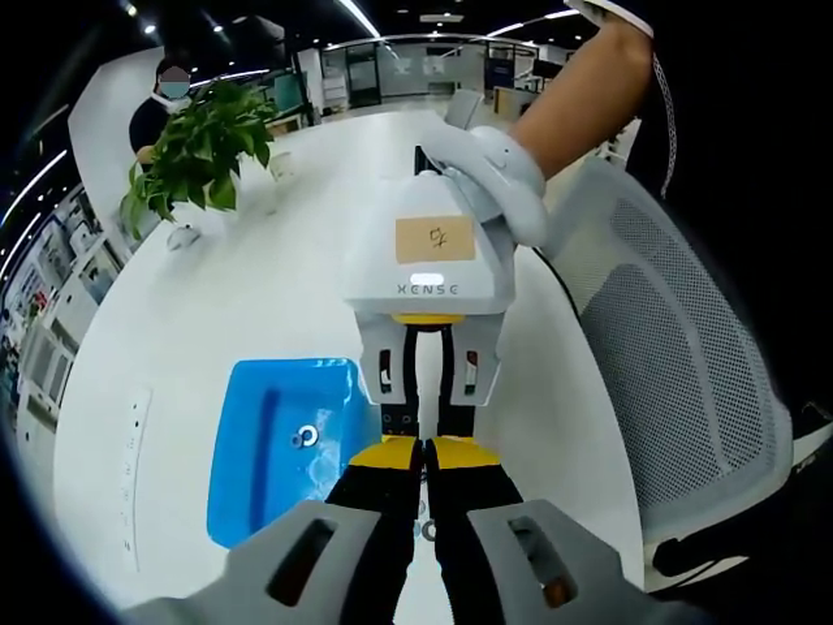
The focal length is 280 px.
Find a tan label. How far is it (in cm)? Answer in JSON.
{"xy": [426, 240], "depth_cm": 8.6}
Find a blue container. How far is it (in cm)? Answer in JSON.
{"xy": [264, 474], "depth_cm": 18.7}
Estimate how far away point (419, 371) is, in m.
0.258
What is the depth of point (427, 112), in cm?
118.2
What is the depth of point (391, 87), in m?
4.491
